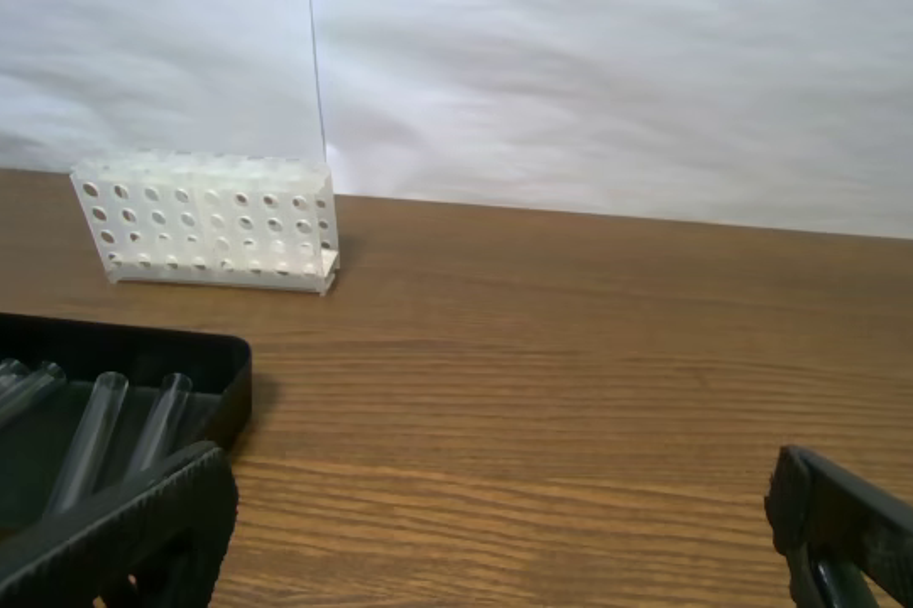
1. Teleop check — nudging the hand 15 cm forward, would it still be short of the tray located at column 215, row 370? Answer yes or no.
Yes
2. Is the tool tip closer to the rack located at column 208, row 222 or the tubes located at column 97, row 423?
The tubes
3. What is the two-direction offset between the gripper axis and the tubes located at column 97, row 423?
Left 23.5 cm / down 13.4 cm
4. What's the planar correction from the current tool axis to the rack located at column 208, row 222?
Left 23.4 cm / down 7.1 cm
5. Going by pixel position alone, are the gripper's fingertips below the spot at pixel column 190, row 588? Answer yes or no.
No
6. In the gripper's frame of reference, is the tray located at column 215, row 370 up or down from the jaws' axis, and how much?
Down 12.0 cm
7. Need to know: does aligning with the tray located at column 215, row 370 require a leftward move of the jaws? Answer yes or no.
Yes
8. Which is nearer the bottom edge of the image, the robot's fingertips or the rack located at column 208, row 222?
The robot's fingertips
